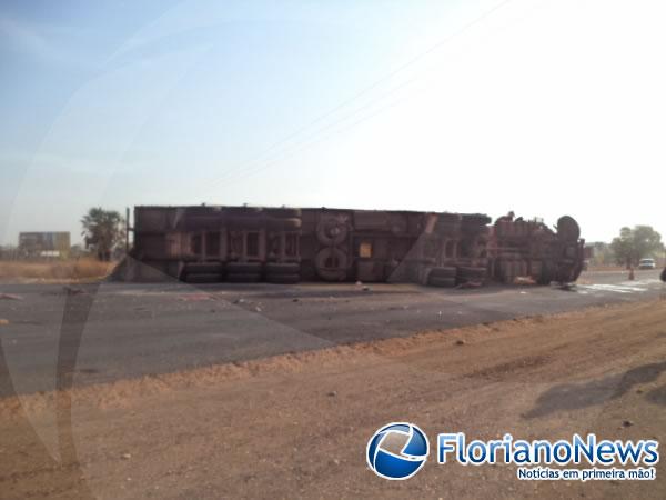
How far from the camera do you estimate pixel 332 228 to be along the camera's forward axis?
25250 millimetres

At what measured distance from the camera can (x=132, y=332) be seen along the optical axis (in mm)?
10648

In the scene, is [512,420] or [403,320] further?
[403,320]

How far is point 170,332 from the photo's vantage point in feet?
35.6

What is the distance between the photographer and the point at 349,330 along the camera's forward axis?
1209 cm

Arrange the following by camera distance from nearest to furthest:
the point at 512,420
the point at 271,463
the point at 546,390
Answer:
the point at 271,463 < the point at 512,420 < the point at 546,390

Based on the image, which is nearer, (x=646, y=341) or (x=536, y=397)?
(x=536, y=397)

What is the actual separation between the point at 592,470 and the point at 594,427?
1.07 meters

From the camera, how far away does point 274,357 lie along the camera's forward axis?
9.28 metres

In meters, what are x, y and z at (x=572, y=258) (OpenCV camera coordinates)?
(13.03, 0.45, 31.38)

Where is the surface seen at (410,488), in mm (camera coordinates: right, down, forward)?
(634, 1956, 4730)

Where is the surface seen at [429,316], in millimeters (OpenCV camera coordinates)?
(2489, 1712, 14930)

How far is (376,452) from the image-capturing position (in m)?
5.39

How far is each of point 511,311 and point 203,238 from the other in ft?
41.1

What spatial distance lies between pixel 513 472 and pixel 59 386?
5315mm

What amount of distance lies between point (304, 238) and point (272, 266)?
9.76 feet

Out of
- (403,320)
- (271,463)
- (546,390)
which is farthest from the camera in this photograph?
(403,320)

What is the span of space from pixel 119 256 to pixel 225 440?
2425 centimetres

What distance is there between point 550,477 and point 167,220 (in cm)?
2031

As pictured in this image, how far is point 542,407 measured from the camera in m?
6.93

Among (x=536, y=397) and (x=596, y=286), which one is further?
(x=596, y=286)

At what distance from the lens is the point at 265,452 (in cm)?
527

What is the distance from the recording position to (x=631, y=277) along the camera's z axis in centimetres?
3906
